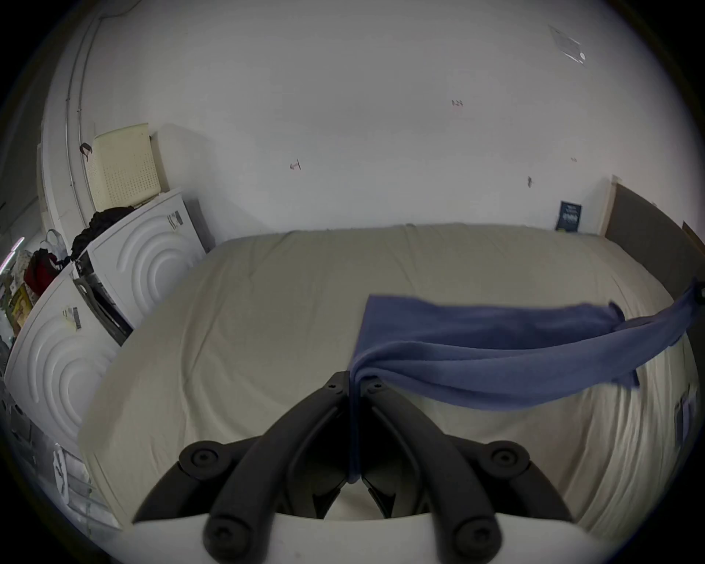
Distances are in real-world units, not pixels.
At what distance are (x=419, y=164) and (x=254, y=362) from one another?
0.790 m

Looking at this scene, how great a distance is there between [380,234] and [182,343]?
65.9cm

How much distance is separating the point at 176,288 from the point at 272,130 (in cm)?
70.9

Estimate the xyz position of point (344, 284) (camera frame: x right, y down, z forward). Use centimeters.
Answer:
(-1.9, 0.3, 48.0)

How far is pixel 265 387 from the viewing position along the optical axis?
28.7cm

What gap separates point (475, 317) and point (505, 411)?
0.175 m

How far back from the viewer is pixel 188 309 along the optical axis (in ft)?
1.543

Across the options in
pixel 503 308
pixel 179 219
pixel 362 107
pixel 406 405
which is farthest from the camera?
pixel 179 219

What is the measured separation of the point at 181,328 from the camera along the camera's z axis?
412mm

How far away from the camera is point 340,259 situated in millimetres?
578

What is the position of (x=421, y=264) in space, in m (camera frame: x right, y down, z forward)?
(0.172, -0.047, 0.507)

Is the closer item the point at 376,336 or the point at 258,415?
the point at 258,415

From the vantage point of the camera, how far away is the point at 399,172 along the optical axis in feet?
2.287

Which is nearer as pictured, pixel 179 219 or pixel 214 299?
pixel 214 299

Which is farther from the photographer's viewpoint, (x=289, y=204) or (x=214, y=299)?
(x=289, y=204)

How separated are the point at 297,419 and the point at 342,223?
2.798 feet

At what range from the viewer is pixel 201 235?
1.016 m

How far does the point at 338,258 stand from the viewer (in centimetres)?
58.0

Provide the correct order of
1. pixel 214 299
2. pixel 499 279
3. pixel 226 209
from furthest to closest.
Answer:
1. pixel 226 209
2. pixel 214 299
3. pixel 499 279

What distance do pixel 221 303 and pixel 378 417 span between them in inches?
21.13

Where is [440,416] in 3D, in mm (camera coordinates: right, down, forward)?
(114, 174, 221)

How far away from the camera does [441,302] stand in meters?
0.389

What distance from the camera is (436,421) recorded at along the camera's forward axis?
0.216m
